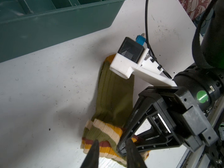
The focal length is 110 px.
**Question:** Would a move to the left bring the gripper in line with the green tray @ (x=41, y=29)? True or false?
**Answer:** true

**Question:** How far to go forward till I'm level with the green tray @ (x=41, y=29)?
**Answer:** ~11.1 cm

